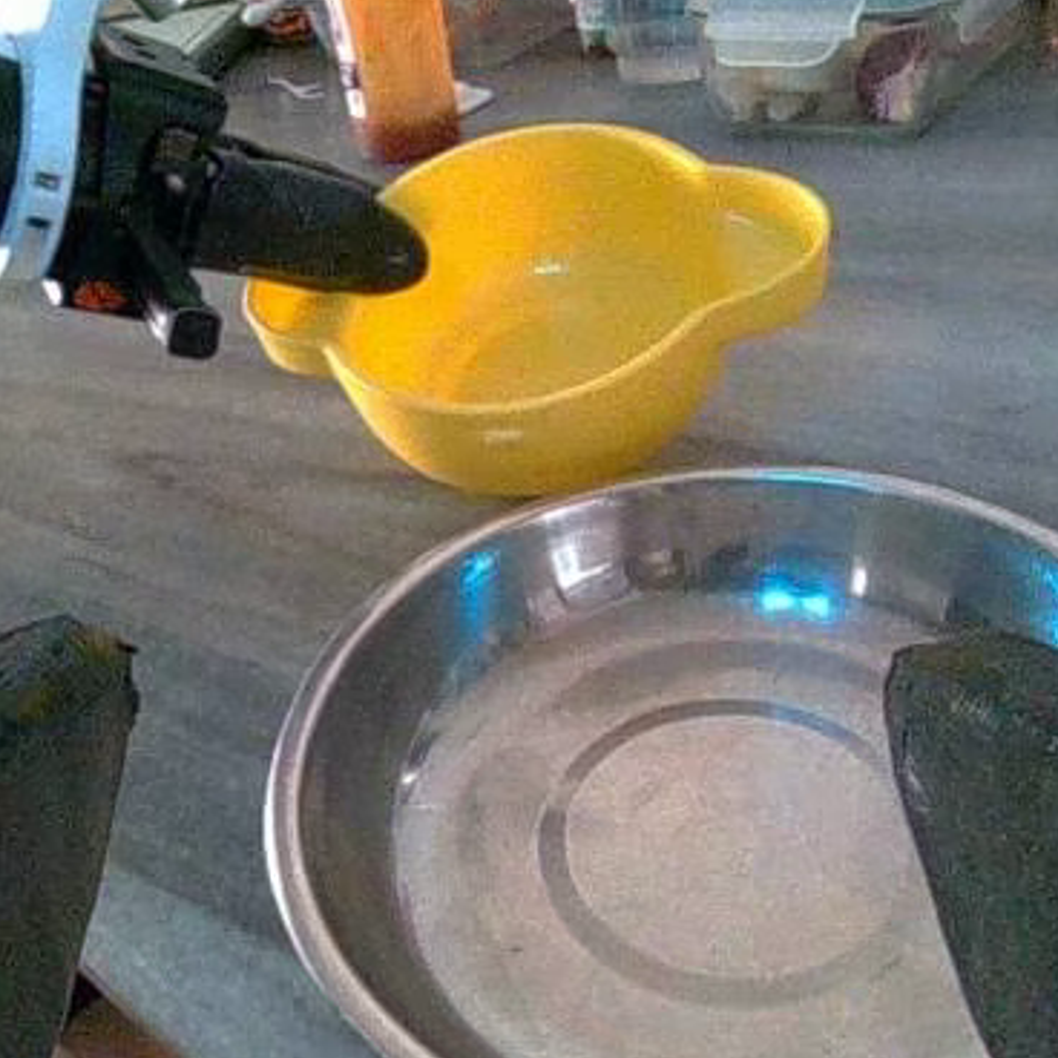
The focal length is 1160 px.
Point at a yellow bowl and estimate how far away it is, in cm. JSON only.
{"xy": [599, 257], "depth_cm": 32.5}
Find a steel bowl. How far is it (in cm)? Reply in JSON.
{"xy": [593, 858], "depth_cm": 21.2}
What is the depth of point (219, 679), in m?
0.279
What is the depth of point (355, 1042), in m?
0.198
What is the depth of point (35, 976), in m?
0.078
